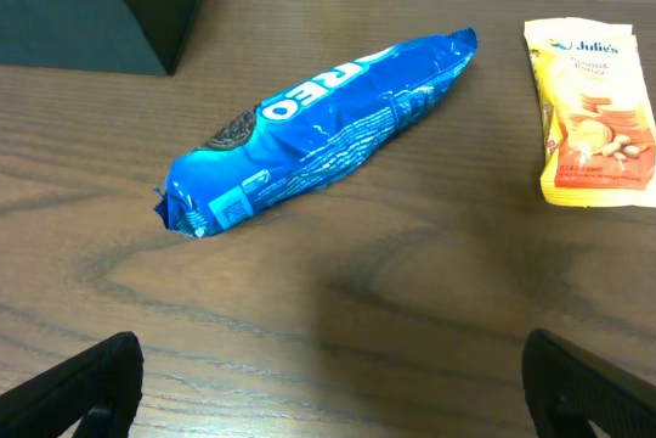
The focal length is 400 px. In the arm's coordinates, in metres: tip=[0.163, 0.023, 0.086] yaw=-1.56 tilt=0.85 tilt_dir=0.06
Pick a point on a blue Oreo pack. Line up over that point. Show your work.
Blue Oreo pack: pixel (299, 141)
Going straight down, the gripper lands at: (338, 377)
Offset right in the picture ≈ -0.017 m
Offset up in the picture ≈ 0.105 m
Picture right, in the arm's axes = (cos(yaw), sin(yaw)) = (cos(-1.56), sin(-1.56)) = (0.011, -1.000)
Picture up, in the arm's axes = (-sin(yaw), cos(yaw)) = (1.000, 0.011)
Move = offset right × picture right + offset up × picture up = -0.017 × (0.011, -1.000) + 0.105 × (1.000, 0.011) = (0.105, 0.018) m
Target = tip + move = (0.163, 0.023) + (0.105, 0.018) = (0.268, 0.041) m
Length of the move = √(0.105² + 0.018²) = 0.107 m
Lined up already (within 0.02 m)? 0.107 ≥ 0.02, so no
